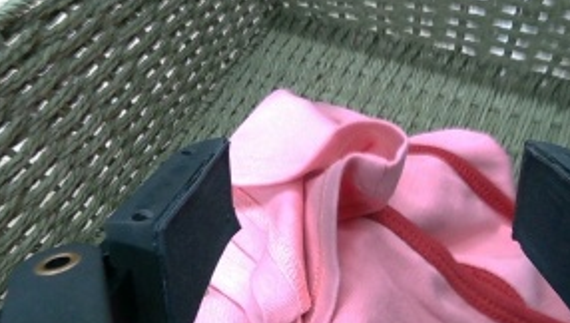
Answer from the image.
From the lens, point <124, 252> is about 7.0 centimeters away.
The camera depth at point <395, 94> is 25.2 centimeters.
Of point <359, 80> and point <321, 206>, the shallower in depth is point <321, 206>.
Point <90, 102> sits 21.0 centimeters from the camera.
Seen from the camera, point <379, 148> lies at a depth of 14.1 centimeters.
The distance between the camera and point <379, 184> comes out to 13.1 centimeters.
